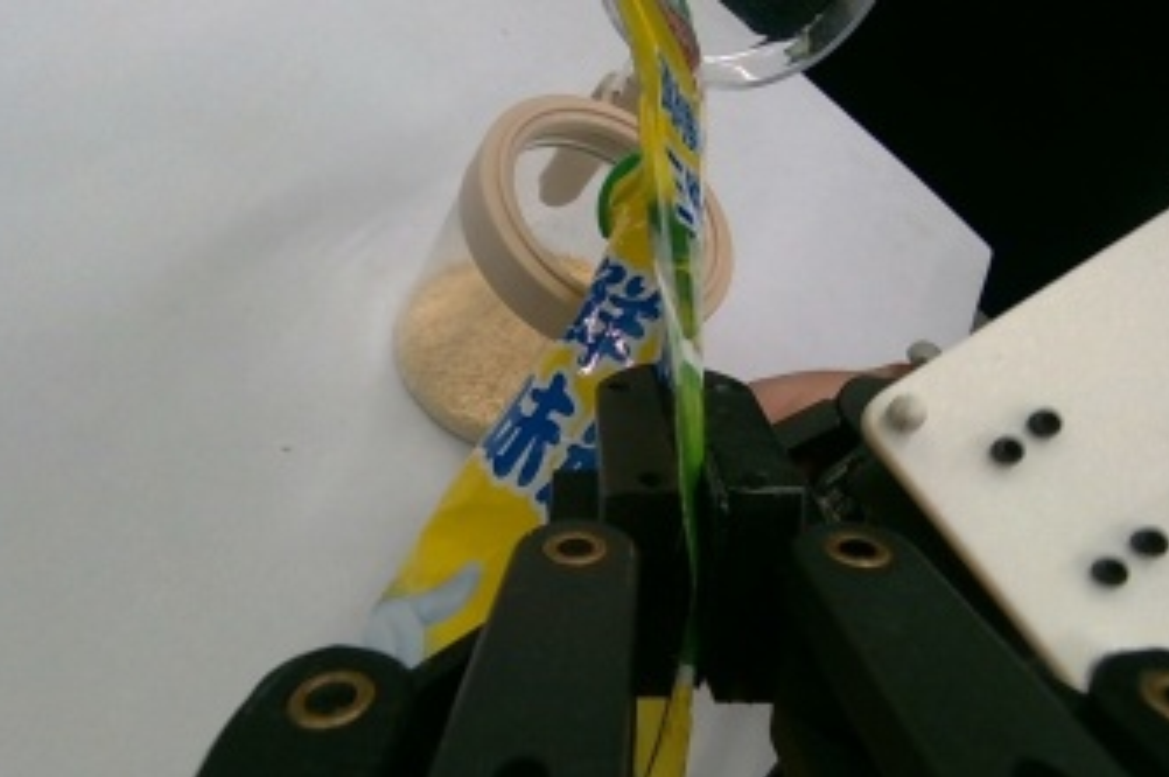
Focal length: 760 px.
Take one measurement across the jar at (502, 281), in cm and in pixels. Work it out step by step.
Real size ≈ 11.4 cm
Edges: (437, 423), (587, 99)
Apparent size = √((587 - 437)² + (423 - 99)²) = 357 px
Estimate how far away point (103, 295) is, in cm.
23.0
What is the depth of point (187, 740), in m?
0.197
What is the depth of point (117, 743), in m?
0.190
